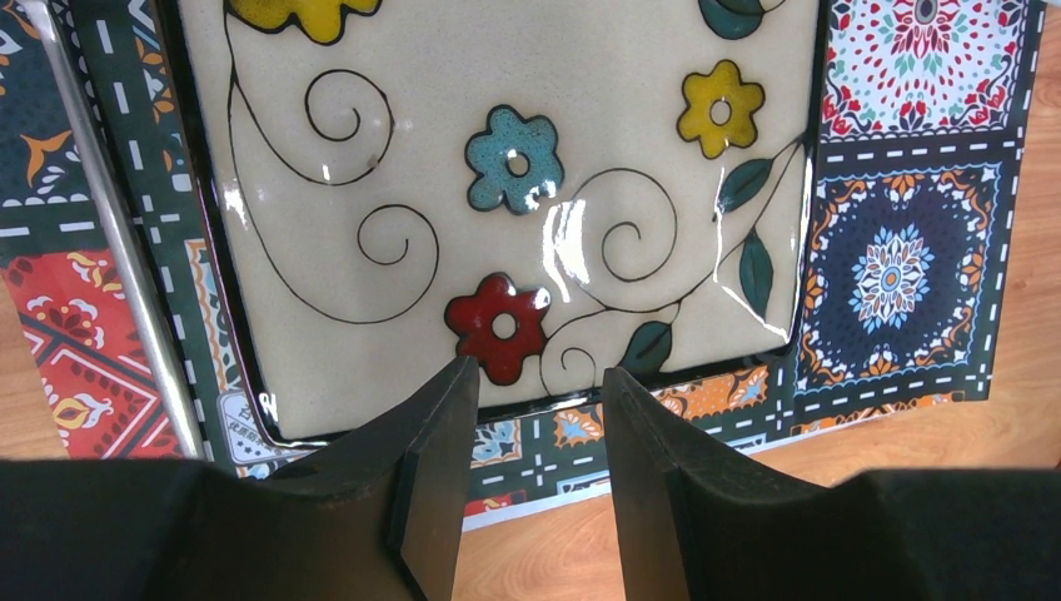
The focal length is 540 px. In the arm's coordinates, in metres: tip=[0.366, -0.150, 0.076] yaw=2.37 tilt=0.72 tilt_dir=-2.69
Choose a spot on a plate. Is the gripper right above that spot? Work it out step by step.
Plate: at (502, 178)
Spot straight below the gripper: (500, 329)
Error right in the picture ~ 0.001 m
Error up in the picture ~ 0.054 m
Picture right, in the arm's axes = (cos(yaw), sin(yaw)) = (cos(2.37), sin(2.37)) = (-0.717, 0.697)
Picture up, in the arm's axes = (-sin(yaw), cos(yaw)) = (-0.697, -0.717)
Move = error right * picture right + error up * picture up = 0.001 * (-0.717, 0.697) + 0.054 * (-0.697, -0.717) = (-0.038, -0.038) m
Goal = tip + move = (0.366, -0.150) + (-0.038, -0.038) = (0.328, -0.188) m
Distance to move = sqrt((-0.038)**2 + (-0.038)**2) = 0.054 m
Lined up (within 0.02 m)? 0.054 >= 0.02, so no
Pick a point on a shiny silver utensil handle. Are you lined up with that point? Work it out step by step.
Shiny silver utensil handle: at (142, 294)
Spot straight below the gripper: (500, 329)
Error right in the picture ~ -0.113 m
Error up in the picture ~ 0.016 m
Picture right, in the arm's axes = (cos(yaw), sin(yaw)) = (cos(2.37), sin(2.37)) = (-0.717, 0.697)
Picture up, in the arm's axes = (-sin(yaw), cos(yaw)) = (-0.697, -0.717)
Move = error right * picture right + error up * picture up = -0.113 * (-0.717, 0.697) + 0.016 * (-0.697, -0.717) = (0.070, -0.090) m
Goal = tip + move = (0.366, -0.150) + (0.070, -0.090) = (0.436, -0.240) m
Distance to move = sqrt(0.070**2 + (-0.090)**2) = 0.114 m
Lined up (within 0.02 m)? 0.114 >= 0.02, so no
